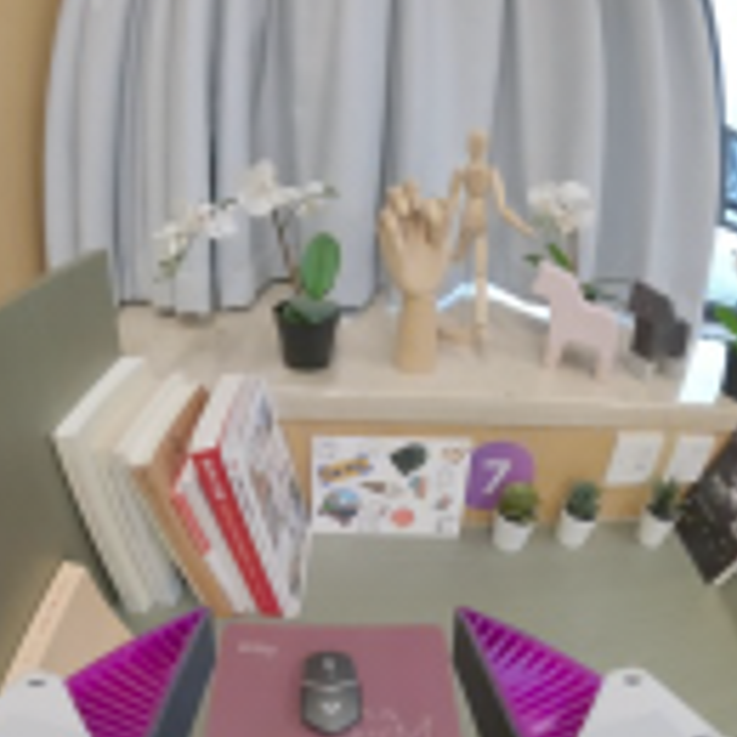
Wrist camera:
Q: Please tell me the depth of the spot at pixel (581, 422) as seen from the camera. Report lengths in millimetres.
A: 644
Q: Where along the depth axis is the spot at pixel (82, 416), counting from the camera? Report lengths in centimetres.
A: 43.9
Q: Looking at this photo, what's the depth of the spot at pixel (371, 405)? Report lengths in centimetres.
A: 62.6
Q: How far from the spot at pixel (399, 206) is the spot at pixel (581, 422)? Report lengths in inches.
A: 14.7
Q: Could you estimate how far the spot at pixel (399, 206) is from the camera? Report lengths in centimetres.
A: 57.5
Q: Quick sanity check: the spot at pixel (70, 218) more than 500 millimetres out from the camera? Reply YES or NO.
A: YES
